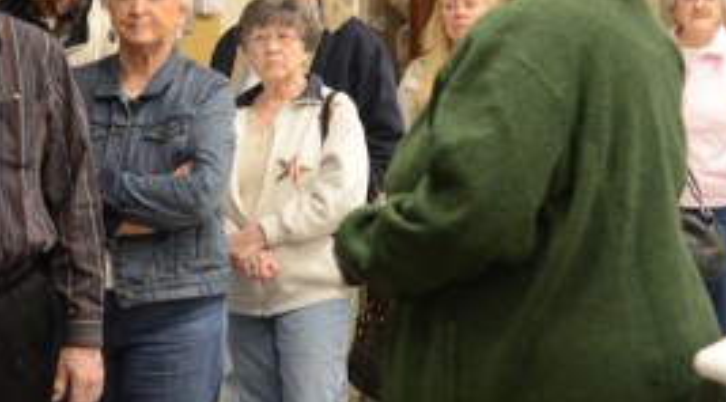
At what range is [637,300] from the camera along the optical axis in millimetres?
2216

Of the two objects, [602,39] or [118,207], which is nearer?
[602,39]

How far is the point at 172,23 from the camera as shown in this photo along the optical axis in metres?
3.57

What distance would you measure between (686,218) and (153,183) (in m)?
1.02

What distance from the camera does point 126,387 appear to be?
11.5 feet

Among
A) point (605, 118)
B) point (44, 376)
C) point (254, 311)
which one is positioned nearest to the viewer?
point (605, 118)

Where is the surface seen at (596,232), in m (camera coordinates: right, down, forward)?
(0.29, 0.04, 2.19)

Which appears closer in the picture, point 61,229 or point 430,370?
point 430,370

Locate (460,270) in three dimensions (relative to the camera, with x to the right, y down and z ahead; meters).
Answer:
(0.12, 0.08, 2.16)

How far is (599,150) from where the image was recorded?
2170mm

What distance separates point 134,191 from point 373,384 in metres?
1.30

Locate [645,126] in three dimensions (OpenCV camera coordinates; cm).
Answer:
(35, -9, 221)

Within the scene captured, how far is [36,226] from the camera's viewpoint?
312 centimetres

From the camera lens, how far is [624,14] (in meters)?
2.25

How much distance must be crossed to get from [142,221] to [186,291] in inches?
6.4

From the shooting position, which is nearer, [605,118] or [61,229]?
[605,118]

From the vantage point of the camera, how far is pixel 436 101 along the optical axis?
7.33ft

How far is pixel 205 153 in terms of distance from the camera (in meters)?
3.50

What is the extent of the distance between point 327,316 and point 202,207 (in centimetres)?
77

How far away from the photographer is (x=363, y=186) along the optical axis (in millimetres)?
4096

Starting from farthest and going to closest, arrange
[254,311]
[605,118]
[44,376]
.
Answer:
[254,311]
[44,376]
[605,118]

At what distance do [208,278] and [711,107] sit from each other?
231 centimetres

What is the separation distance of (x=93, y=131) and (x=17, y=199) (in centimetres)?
49
